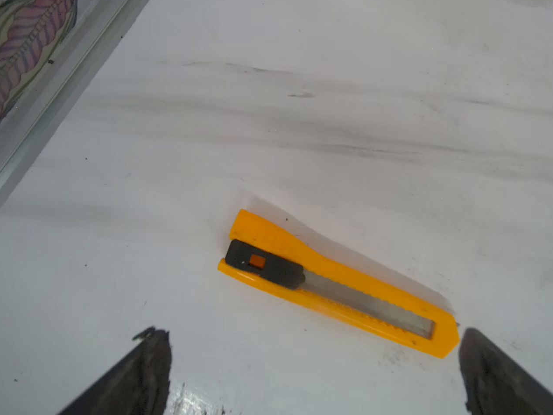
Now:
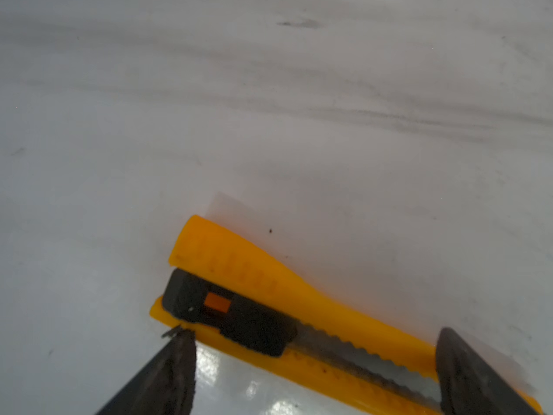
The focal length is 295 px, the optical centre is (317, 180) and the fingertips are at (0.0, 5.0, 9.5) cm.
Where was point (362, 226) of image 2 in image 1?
[343, 214]
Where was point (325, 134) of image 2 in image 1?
[318, 159]
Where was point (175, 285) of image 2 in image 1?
[233, 249]
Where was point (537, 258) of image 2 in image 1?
[450, 230]
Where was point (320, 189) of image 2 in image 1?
[316, 192]
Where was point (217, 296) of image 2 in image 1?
[257, 256]
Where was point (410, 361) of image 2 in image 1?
[374, 291]
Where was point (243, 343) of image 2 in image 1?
[273, 283]
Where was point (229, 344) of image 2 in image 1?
[264, 284]
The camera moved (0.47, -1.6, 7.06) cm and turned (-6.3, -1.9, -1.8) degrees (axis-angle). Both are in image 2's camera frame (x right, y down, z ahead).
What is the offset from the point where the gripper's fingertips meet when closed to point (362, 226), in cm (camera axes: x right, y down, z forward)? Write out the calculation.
Same point in image 1: (343, 214)
Lens distortion: small
With the camera's turn undone = (343, 214) rotated by (6.3, 1.9, 1.8) degrees = (352, 182)
Disparity in y = 182 - 226 = -44 px
Pixels from centre = 182 - 180 = 2 px
Depth = (focal length × move down - pixels from centre × move ahead) / disparity = (295 × (-1.6) - 2 × 7.06) / (-44) = (-472 - 14.12) / (-44) = -486.12 / (-44) = 11.0 cm
Right of the camera = (x - centre x) × depth / focal length = (362 - 317) × 11.0 / 295 = 1.7 cm
Down from the camera = (y - centre y) × depth / focal length = (226 - 180) × 11.0 / 295 = 1.7 cm
Offset = (right, down, depth) - fingertips = (1.7, 1.7, 11.0) - (0.0, 5.0, 9.5) = (1.7, -3.3, 1.5) cm
Between the fingers? no
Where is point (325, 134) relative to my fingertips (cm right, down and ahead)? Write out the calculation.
Same point in image 1: (318, 159)
Lens distortion: small
With the camera's turn undone = (318, 159) rotated by (6.3, 1.9, 1.8) degrees = (329, 126)
Disparity in y = 126 - 134 = -8 px, too small to triangulate
Depth by eye ≈ 11.2 cm
Right of the camera = (x - centre x) × depth / focal length = (325 - 317) × 11.2 / 295 = 0.3 cm
Down from the camera = (y - centre y) × depth / focal length = (134 - 180) × 11.2 / 295 = -1.7 cm
Offset = (right, down, depth) - fingertips = (0.3, -1.7, 11.2) - (0.0, 5.0, 9.5) = (0.3, -6.7, 1.7) cm
Between the fingers? no
